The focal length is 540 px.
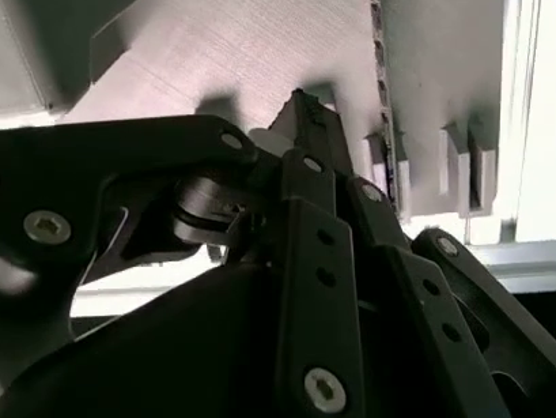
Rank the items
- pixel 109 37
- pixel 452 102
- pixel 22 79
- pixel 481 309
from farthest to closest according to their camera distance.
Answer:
pixel 452 102 → pixel 109 37 → pixel 481 309 → pixel 22 79

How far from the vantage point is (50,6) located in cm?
9.4

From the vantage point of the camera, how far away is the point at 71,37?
3.94 inches

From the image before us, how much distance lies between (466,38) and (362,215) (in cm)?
13.8

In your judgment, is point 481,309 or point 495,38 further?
point 495,38

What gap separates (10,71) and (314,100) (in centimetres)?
9.4

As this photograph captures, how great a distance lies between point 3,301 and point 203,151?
48mm

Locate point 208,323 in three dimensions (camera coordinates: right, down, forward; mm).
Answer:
(-10, 16, 78)

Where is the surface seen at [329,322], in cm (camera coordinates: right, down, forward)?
(0.7, 1.6, 7.9)

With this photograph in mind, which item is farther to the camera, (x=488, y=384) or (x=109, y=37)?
(x=109, y=37)

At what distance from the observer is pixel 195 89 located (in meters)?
0.242

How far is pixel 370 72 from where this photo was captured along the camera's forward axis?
234 mm

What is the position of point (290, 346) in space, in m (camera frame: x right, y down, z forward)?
(0.002, 0.018, 0.071)

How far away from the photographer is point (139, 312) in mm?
76

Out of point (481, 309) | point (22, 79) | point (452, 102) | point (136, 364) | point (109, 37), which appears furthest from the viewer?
point (452, 102)

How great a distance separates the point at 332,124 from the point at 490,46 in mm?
105

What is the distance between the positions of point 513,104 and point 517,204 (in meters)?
0.058

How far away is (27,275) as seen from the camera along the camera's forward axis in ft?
0.231

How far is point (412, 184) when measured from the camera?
0.266m

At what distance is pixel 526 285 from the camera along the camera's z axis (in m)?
0.306

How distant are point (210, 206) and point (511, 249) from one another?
22.9 centimetres

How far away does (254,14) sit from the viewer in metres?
0.221

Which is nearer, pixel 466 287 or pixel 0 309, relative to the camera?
pixel 0 309
